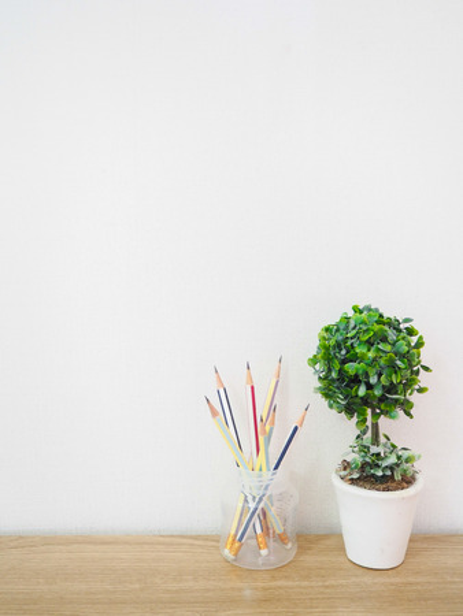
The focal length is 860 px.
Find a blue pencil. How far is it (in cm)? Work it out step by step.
Pixel: (266, 489)
Endpoints: (234, 557), (307, 405)
Size in pixels = sqrt((307 - 234)**2 + (557 - 405)**2) = 169 px
Physical size ~ 17.4 cm
Depth = focal length * physical size / size in pixels = 860 * 17.4 / 169 = 88.5 cm
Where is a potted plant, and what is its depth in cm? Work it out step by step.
Pixel: (369, 396)
Endpoints: (366, 305), (380, 568)
Size in pixels = sqrt((380 - 366)**2 + (568 - 305)**2) = 263 px
Physical size ~ 26.5 cm
Depth = focal length * physical size / size in pixels = 860 * 26.5 / 263 = 86.7 cm
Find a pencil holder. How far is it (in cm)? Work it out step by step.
Pixel: (259, 519)
Endpoints: (256, 568), (260, 472)
Size in pixels = sqrt((260 - 256)**2 + (568 - 472)**2) = 96 px
Physical size ~ 10.1 cm
Depth = focal length * physical size / size in pixels = 860 * 10.1 / 96 = 90.5 cm
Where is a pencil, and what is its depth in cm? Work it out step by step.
Pixel: (240, 463)
Endpoints: (206, 396), (267, 553)
Size in pixels = sqrt((267 - 206)**2 + (553 - 396)**2) = 168 px
Physical size ~ 17.8 cm
Depth = focal length * physical size / size in pixels = 860 * 17.8 / 168 = 91.1 cm
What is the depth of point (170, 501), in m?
0.963
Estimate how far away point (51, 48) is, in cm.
94.0
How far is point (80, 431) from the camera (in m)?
0.961
